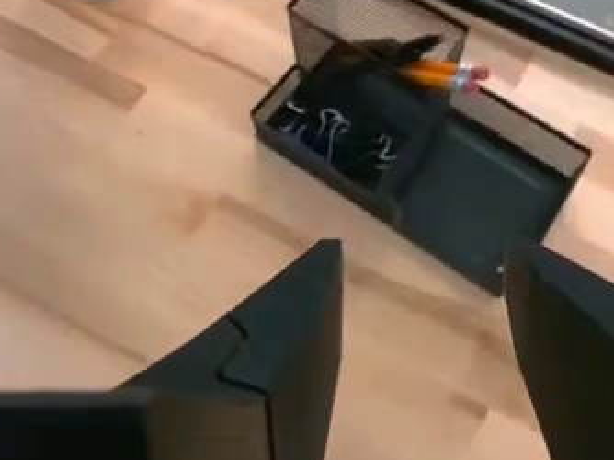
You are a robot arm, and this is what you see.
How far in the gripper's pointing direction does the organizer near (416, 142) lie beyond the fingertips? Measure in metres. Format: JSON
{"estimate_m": 0.296}

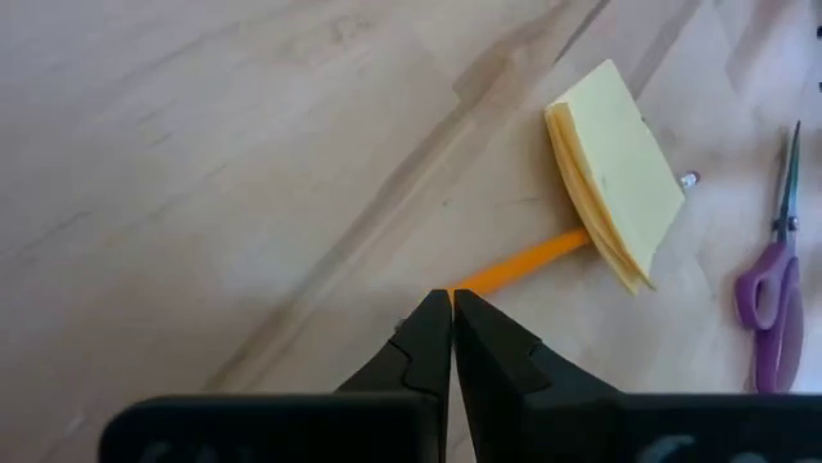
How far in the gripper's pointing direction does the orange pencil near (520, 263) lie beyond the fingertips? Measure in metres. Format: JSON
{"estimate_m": 0.029}

